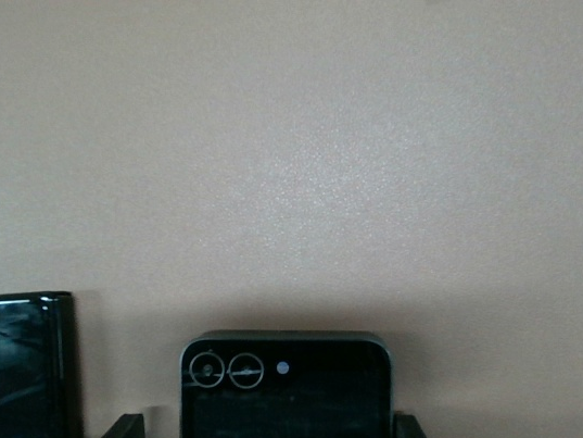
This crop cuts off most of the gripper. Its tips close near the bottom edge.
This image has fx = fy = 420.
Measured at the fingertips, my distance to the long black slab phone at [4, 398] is 0.096 m.
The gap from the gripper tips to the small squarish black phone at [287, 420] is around 0.036 m.
